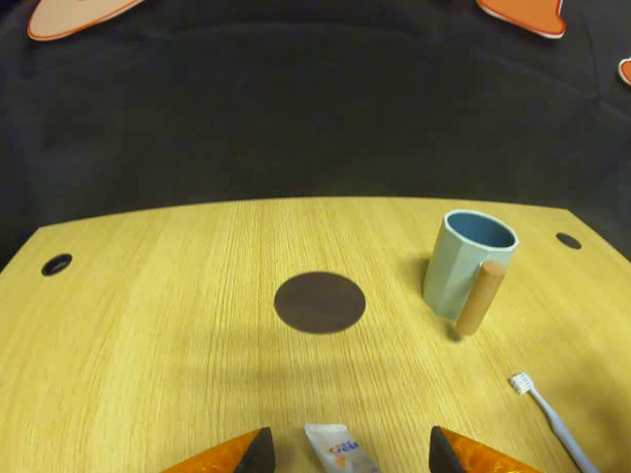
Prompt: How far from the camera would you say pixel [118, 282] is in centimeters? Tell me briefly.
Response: Estimated at 32.8cm.

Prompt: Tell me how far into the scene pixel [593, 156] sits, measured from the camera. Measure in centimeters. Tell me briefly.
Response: About 43.9cm from the camera.

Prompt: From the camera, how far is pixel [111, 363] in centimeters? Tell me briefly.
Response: That's 23.3cm.

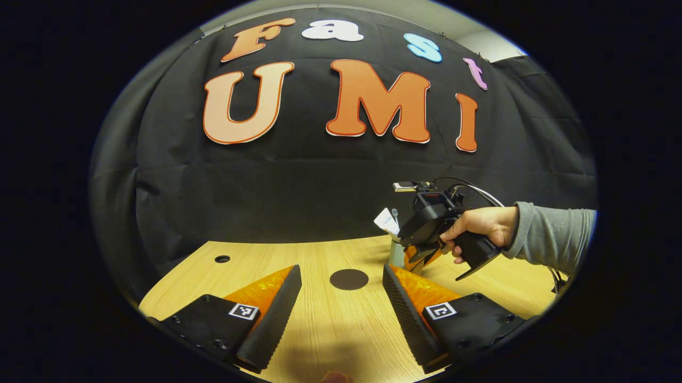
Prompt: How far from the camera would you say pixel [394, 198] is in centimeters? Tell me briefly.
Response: Estimated at 60.1cm.

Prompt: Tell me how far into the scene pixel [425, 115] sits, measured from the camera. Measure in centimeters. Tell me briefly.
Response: About 50.7cm from the camera.

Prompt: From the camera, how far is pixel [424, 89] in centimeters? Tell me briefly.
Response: That's 47.1cm.

